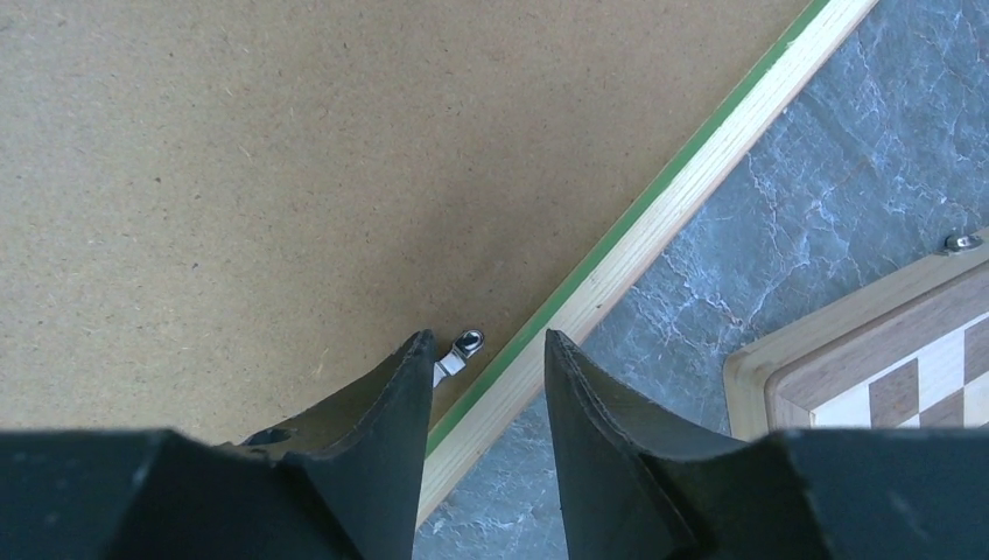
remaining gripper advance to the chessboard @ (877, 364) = 1.0 inches
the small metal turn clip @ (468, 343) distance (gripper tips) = 0.6 inches
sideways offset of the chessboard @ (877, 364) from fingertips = 6.5 inches right
